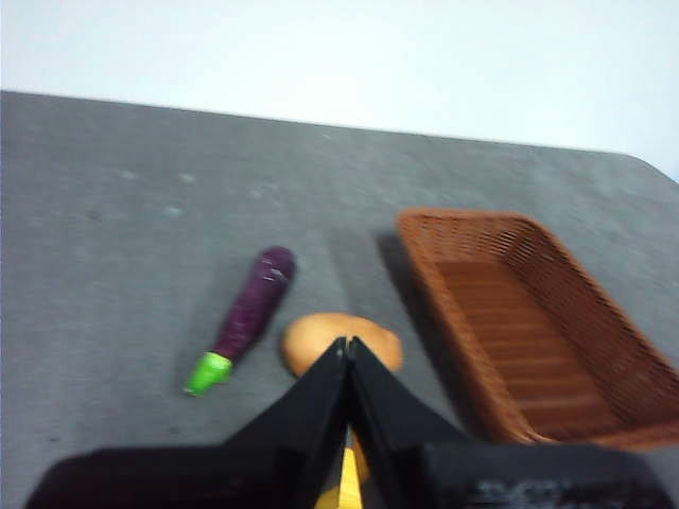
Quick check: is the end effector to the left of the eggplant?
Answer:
no
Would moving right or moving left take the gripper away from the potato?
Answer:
right
